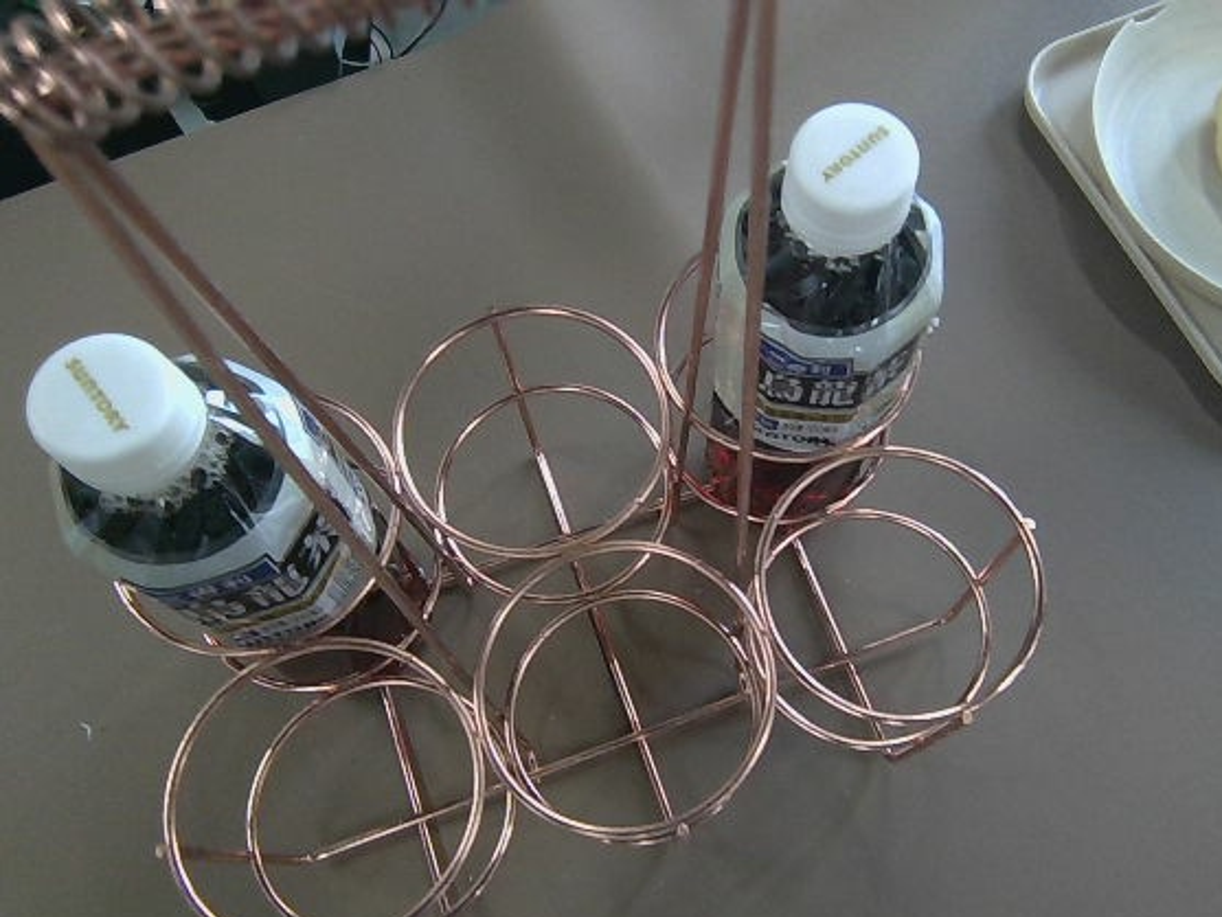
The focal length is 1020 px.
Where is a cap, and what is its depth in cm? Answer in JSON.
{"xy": [115, 411], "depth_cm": 20.5}
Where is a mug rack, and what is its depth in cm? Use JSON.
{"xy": [705, 648], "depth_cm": 41.2}
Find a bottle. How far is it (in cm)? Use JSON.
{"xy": [856, 279], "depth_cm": 25.4}
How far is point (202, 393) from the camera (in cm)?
23.6
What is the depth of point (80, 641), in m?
0.407
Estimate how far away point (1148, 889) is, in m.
0.385
